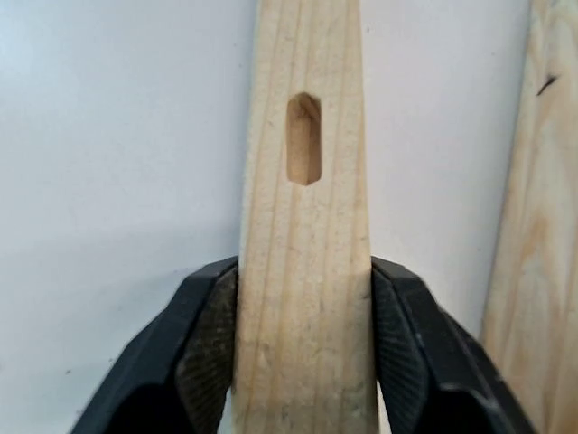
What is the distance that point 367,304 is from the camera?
0.08 metres

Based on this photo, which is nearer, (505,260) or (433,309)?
(433,309)

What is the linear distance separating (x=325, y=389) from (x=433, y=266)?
6.4cm

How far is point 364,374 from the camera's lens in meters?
0.07

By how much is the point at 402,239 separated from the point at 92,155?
125 mm

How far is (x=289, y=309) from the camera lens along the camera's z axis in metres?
0.08

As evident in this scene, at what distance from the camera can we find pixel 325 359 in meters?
0.07

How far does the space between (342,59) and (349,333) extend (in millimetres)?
89

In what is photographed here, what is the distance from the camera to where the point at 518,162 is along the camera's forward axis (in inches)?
4.64

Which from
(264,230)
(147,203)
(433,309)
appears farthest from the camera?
(147,203)

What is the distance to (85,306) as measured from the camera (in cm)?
9.5

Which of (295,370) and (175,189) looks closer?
(295,370)

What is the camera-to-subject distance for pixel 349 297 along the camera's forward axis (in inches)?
3.03

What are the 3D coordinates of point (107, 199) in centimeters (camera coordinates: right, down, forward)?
(-7.1, -1.5, 10.2)

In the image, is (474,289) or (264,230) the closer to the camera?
(264,230)

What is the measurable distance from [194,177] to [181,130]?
21 millimetres

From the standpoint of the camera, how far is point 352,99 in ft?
0.30

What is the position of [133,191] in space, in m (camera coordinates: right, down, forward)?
(-0.062, -0.018, 0.103)

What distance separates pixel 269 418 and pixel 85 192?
0.10m

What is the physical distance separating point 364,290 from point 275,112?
0.208 ft

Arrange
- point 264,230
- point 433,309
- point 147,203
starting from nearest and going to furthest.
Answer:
point 433,309, point 264,230, point 147,203

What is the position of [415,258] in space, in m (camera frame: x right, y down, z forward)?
(0.046, 0.007, 0.107)

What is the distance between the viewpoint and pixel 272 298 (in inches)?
3.09
